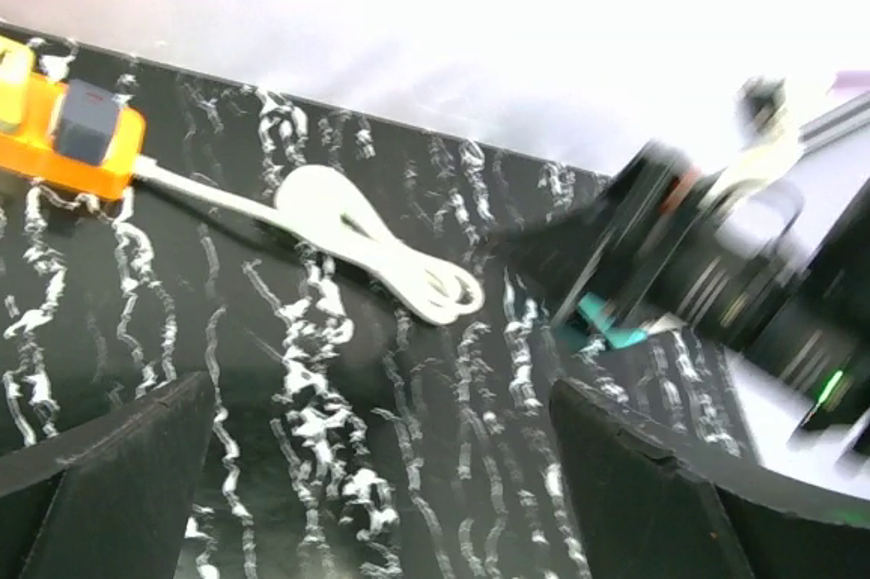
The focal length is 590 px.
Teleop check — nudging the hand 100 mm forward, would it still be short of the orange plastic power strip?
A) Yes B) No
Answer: A
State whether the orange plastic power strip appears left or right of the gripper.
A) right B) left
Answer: B
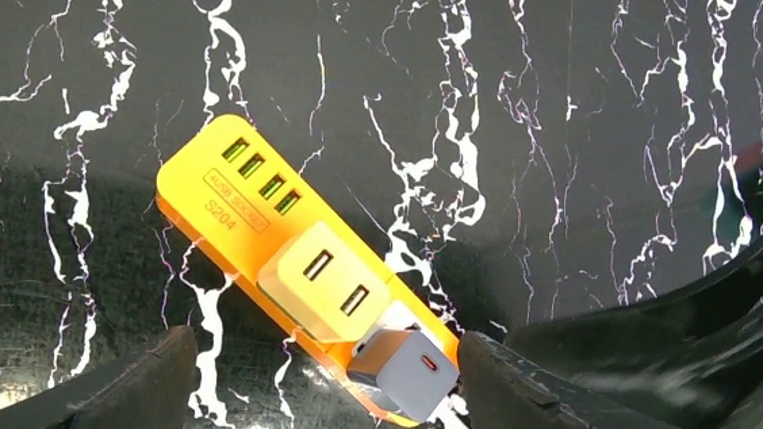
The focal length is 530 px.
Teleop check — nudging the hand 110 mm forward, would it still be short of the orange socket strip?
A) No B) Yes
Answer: A
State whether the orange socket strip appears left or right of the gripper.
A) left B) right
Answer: A
